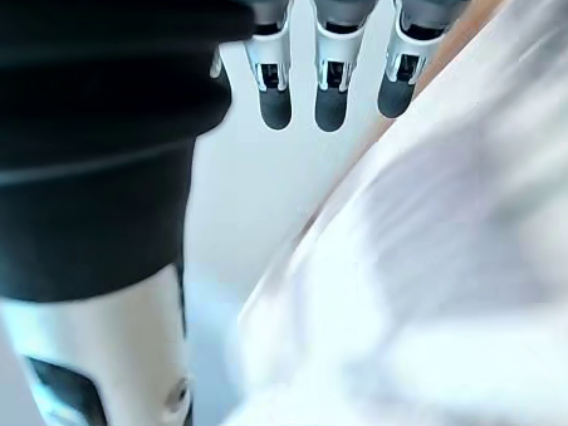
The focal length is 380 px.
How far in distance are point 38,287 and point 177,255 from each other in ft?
0.076

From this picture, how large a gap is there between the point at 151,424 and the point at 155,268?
0.041 meters

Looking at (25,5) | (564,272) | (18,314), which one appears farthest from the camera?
(564,272)

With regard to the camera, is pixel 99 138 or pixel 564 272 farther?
pixel 564 272

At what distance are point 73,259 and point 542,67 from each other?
27.1 cm

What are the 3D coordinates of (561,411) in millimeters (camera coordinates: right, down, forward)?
(120, 86, 156)

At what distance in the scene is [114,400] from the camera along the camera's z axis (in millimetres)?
79

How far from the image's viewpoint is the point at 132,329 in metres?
0.074

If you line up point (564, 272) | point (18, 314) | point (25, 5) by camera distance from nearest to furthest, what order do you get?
point (25, 5), point (18, 314), point (564, 272)

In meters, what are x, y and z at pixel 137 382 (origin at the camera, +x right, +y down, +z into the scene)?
(-0.030, 0.035, 0.079)

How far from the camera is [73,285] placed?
66mm

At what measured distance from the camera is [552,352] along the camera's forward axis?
168 mm

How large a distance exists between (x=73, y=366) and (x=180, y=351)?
0.021m

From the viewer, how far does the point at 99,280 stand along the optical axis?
0.067 metres

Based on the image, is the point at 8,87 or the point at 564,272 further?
the point at 564,272

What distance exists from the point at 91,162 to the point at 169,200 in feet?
0.049

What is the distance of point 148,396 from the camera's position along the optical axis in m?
0.082

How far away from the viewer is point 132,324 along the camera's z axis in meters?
0.073

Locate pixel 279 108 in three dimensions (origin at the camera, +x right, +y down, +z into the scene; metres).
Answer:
(-0.002, -0.048, 0.175)

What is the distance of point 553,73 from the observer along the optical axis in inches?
8.69

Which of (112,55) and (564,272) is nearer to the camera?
(112,55)

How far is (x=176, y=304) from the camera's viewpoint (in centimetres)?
8.1

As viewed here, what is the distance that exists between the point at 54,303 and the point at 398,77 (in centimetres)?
13.7
